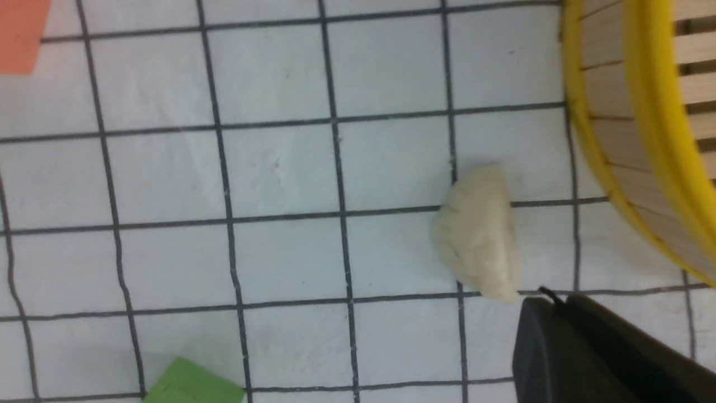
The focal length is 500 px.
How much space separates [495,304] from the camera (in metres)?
0.220

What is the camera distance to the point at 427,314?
0.220 m

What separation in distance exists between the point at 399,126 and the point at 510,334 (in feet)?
0.340

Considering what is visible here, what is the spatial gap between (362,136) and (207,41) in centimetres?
7.1

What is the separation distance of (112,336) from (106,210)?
0.055 meters

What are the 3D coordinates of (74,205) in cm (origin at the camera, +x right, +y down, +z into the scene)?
(-11.9, -0.1, 21.0)

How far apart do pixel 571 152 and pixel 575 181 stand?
0.47 inches

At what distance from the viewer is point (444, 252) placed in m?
0.214

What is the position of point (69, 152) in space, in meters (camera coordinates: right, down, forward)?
(-0.118, -0.022, 0.206)

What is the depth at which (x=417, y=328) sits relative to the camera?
0.221 meters

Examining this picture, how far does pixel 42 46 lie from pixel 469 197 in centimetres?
18.0

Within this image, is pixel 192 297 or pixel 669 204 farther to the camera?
pixel 192 297

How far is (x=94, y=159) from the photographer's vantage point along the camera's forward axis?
0.676 ft

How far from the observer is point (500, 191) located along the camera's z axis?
0.681ft

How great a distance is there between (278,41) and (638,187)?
0.468 feet

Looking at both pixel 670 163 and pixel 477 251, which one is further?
pixel 477 251

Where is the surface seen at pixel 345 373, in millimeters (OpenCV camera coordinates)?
(-7, 73, 224)

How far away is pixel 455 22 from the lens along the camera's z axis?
19.6 centimetres

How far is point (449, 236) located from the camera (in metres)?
0.213

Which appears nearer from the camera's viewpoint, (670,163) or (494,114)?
(670,163)

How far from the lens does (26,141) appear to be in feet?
0.672
